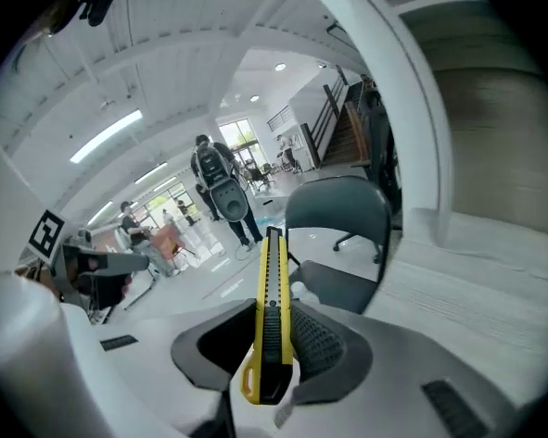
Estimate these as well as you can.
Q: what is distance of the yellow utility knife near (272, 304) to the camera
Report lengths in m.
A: 0.10
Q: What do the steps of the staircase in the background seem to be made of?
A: The steps look like they are made of brown wood.
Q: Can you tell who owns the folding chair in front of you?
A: No, I can't tell from the photo who owns the chair.
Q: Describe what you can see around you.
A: My gripper is holding a yellow and black utility knife, with a dark chair just beyond it. Behind that is a large, bright room with a white ceiling and long lights, where a few people are standing around. There is a staircase toward the right and windows at the far end.
